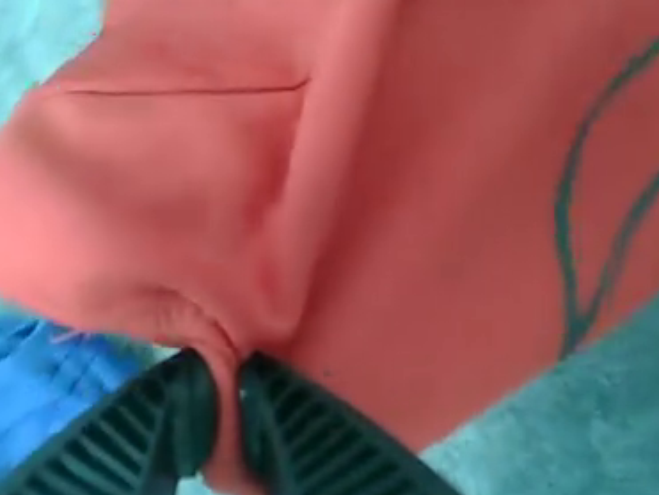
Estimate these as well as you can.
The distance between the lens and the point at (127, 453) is 10.2 cm.
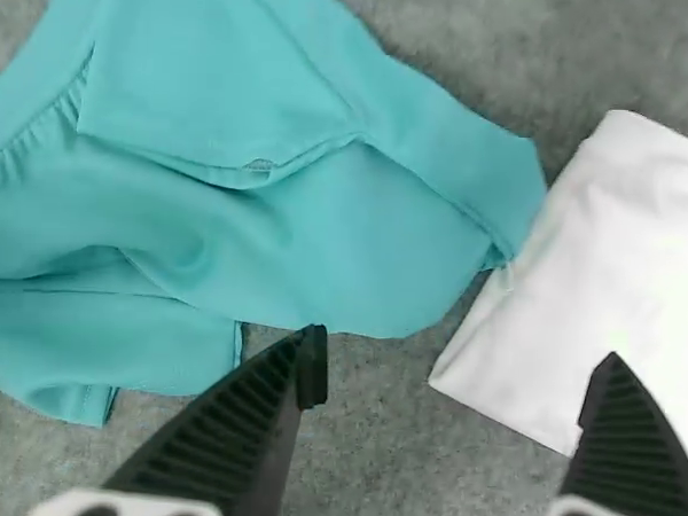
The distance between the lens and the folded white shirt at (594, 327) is 25.6 cm.
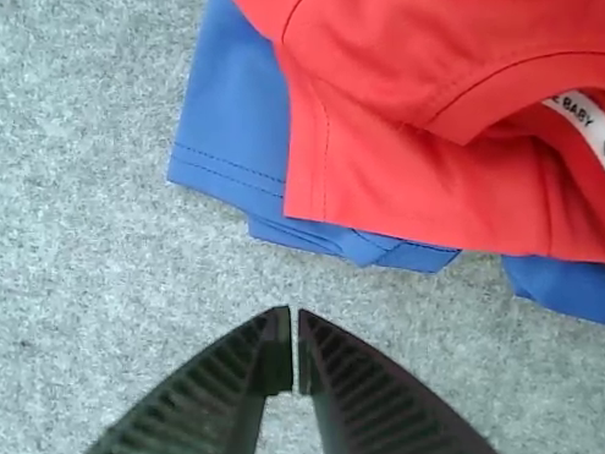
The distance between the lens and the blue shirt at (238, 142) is 22.3 cm.
